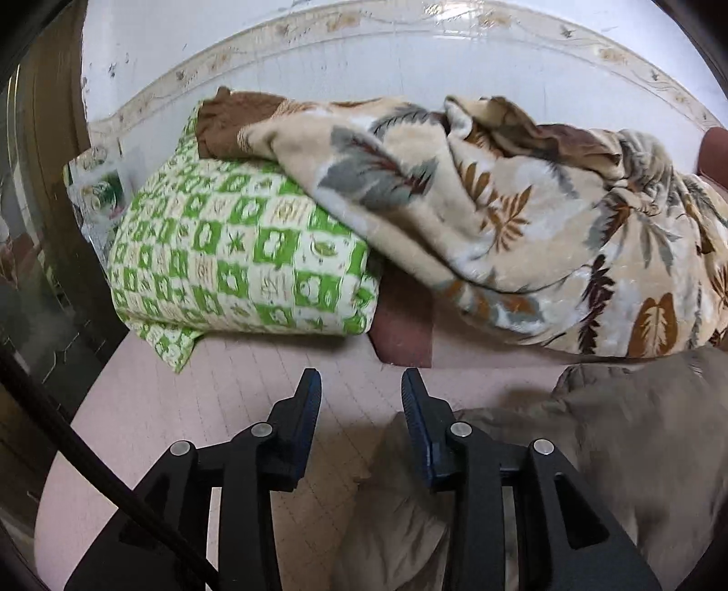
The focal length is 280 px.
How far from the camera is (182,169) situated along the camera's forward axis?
1.171 feet

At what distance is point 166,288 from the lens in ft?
1.032

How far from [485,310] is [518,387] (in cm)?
15.5

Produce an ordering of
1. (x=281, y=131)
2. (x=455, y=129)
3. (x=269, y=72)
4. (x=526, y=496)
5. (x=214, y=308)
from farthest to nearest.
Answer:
(x=269, y=72), (x=455, y=129), (x=214, y=308), (x=281, y=131), (x=526, y=496)

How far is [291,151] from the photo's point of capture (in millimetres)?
267

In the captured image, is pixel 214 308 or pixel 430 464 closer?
pixel 430 464

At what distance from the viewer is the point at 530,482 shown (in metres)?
0.052

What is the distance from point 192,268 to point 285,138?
0.185 meters

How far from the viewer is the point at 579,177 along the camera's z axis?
28.4 centimetres

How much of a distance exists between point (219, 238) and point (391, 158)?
21.0 centimetres

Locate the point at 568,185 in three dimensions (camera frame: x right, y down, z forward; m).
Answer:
(0.290, -0.167, 0.288)

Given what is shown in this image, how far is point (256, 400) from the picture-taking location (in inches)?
13.36

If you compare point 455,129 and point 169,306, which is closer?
point 169,306

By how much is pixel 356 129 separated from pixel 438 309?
9.64 inches

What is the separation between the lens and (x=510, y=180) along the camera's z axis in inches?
12.39

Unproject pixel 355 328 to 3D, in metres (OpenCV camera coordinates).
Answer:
(-0.007, 0.024, 0.283)

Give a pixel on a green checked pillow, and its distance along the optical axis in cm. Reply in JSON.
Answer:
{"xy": [237, 255], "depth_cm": 26.9}

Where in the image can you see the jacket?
(637,432)

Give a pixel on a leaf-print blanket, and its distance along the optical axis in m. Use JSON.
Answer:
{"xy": [523, 205], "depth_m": 0.312}

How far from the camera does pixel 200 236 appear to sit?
283 millimetres
